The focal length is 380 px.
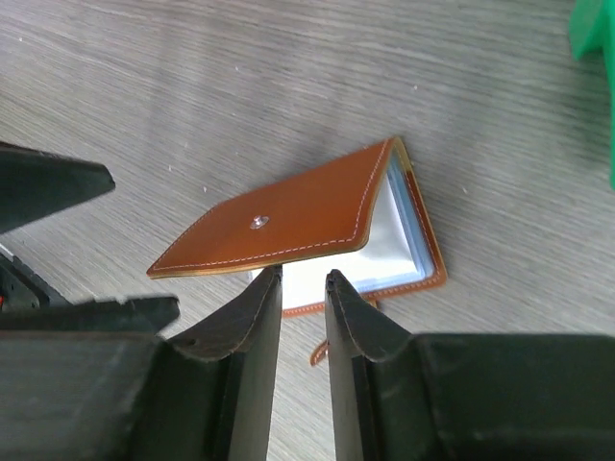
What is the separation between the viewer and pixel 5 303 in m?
0.412

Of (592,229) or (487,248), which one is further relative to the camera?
(487,248)

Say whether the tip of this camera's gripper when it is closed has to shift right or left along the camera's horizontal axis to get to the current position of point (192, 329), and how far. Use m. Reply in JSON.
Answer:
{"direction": "left", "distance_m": 0.023}

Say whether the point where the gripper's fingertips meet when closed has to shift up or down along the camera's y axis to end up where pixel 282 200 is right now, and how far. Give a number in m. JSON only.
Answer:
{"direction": "up", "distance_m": 0.032}

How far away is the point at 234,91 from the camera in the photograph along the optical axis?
0.223 meters

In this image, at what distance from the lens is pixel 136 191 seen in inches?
11.15

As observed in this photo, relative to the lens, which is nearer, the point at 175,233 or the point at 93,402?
the point at 93,402

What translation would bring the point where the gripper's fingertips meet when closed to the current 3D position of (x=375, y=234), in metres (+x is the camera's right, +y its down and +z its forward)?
(0.037, -0.016, 0.045)

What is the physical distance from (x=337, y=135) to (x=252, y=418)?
0.153 m

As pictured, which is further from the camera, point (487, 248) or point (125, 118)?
point (125, 118)

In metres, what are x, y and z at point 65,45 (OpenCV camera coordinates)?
(-0.191, -0.145, 0.293)

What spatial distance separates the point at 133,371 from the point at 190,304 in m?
0.257

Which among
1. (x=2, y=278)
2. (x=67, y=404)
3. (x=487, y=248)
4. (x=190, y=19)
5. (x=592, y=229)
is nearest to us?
(x=67, y=404)

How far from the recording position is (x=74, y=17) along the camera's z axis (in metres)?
0.282

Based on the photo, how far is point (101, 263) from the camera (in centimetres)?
32.2

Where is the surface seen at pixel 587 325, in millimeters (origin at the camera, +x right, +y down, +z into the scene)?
(118, 40, 157)

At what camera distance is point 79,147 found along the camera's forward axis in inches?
12.14

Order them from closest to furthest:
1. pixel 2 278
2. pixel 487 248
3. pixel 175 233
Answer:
pixel 487 248, pixel 175 233, pixel 2 278

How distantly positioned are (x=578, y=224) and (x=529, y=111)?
5.0cm

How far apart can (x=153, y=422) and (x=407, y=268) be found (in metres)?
0.168

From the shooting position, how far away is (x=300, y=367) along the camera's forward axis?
23.7 cm

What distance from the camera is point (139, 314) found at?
136mm

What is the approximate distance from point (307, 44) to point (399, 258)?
121 mm

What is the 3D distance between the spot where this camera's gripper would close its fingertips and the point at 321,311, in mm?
79

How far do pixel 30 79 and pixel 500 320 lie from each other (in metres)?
0.403

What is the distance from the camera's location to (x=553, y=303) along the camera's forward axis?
0.531ft

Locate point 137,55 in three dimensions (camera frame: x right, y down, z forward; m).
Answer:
(-0.118, -0.121, 0.257)
